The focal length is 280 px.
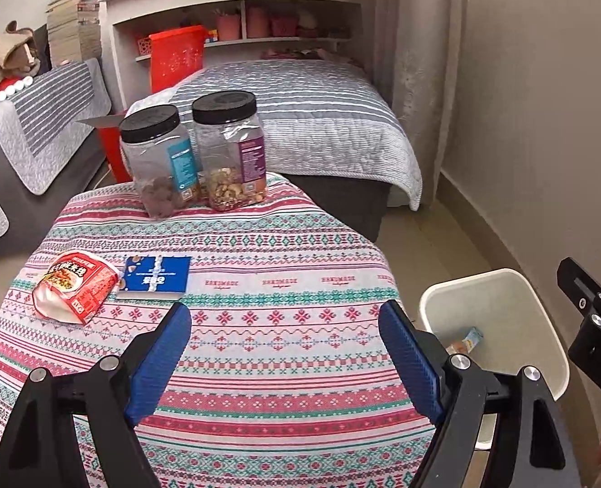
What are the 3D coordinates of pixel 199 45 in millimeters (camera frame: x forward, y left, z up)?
(704, 326, 655)

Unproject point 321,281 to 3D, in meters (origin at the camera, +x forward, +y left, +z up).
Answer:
(0.337, -0.026, -0.046)

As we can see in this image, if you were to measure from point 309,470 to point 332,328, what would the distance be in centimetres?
15.5

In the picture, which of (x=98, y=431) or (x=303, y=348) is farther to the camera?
(x=303, y=348)

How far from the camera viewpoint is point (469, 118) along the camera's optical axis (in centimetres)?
67.8

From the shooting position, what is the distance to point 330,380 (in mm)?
254

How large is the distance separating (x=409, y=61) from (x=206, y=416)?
0.736 meters

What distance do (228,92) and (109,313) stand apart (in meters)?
0.355

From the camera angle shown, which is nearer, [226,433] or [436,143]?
[226,433]

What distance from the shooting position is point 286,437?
21.3cm

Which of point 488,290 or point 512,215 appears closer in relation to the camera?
point 488,290

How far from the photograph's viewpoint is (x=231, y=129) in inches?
13.29

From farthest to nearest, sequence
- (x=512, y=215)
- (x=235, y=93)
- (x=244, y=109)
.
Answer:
1. (x=512, y=215)
2. (x=235, y=93)
3. (x=244, y=109)

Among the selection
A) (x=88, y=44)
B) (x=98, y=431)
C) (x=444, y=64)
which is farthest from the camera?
(x=88, y=44)

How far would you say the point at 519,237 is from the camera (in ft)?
1.919

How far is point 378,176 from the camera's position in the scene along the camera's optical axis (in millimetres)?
461

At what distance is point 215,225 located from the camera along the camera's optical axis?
0.393 m

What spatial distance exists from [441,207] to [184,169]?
32.76 inches

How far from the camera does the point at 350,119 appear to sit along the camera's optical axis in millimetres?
455

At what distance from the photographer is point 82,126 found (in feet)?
2.479

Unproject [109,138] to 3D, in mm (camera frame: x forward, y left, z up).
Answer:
(689, 607, 335)

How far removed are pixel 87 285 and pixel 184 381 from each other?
0.169m

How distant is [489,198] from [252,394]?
0.800 meters
